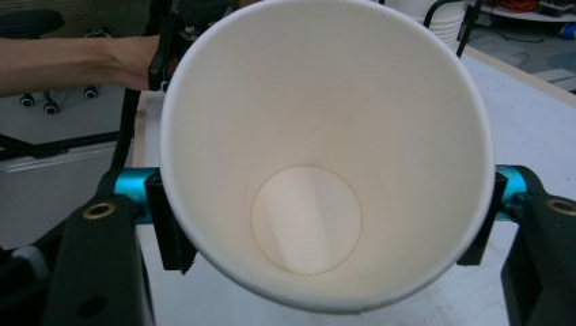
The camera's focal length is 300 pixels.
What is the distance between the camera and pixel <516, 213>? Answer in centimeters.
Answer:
Looks like 7.7cm.
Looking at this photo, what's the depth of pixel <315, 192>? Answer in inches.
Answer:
That's 5.2in.
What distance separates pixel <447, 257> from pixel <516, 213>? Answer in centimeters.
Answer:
My estimate is 3.0cm.
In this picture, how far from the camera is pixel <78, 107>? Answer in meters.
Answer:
1.693m.
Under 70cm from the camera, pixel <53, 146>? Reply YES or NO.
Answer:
NO
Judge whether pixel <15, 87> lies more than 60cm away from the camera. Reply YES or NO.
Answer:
NO
